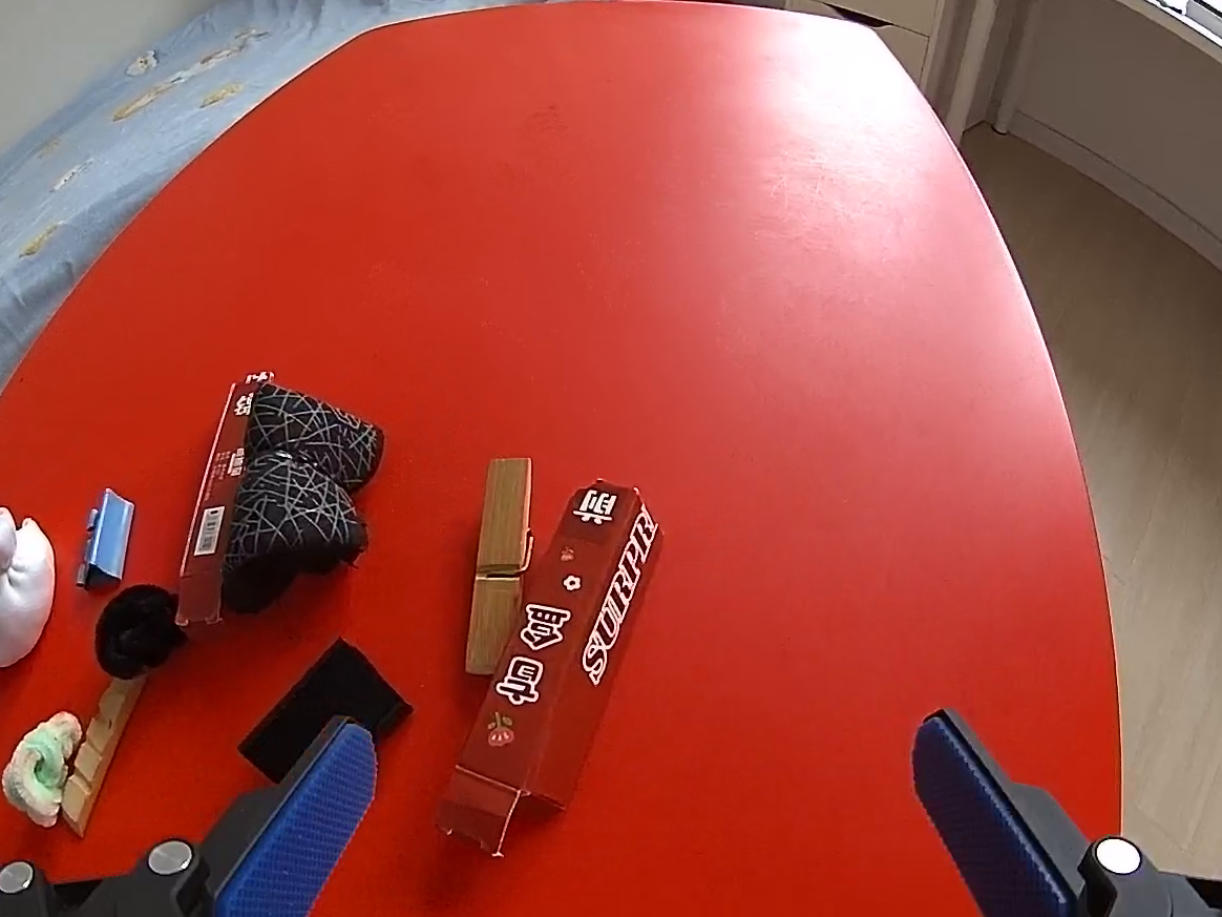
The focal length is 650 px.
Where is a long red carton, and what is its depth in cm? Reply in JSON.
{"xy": [526, 748], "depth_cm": 13.3}
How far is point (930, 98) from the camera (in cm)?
100.5
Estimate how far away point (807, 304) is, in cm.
22.1
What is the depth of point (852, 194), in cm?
26.2
